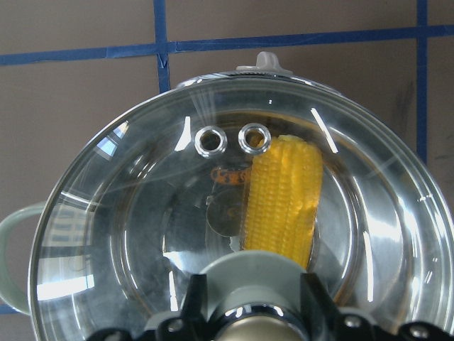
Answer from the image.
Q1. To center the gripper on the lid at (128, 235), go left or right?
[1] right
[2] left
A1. 2

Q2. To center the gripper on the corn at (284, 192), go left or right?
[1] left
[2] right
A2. 2

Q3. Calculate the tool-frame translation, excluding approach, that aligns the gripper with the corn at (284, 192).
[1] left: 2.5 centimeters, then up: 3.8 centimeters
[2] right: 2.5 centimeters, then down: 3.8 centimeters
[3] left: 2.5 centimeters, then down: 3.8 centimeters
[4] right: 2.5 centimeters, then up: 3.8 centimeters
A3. 4

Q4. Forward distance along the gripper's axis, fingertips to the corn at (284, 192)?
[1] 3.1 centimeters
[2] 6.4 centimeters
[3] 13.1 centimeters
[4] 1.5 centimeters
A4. 2

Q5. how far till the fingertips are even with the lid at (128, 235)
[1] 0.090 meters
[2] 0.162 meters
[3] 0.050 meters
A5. 1

